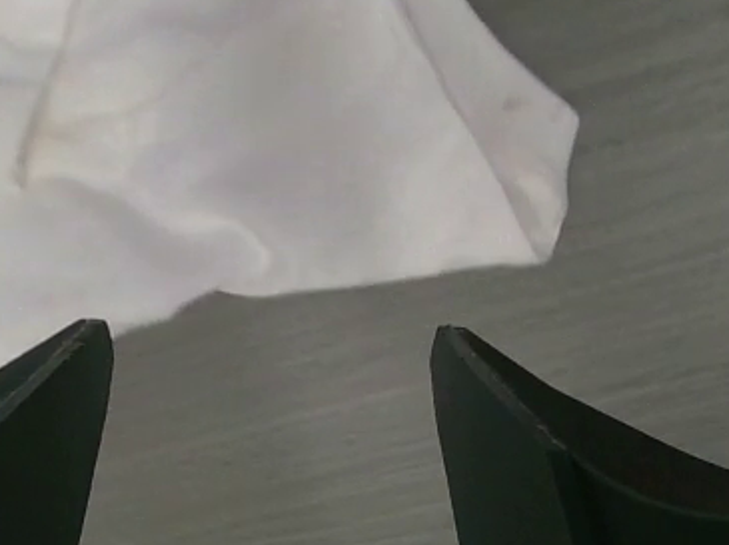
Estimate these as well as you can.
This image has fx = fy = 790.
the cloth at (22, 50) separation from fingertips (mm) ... 163
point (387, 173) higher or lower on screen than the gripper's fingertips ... higher
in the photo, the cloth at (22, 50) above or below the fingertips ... above
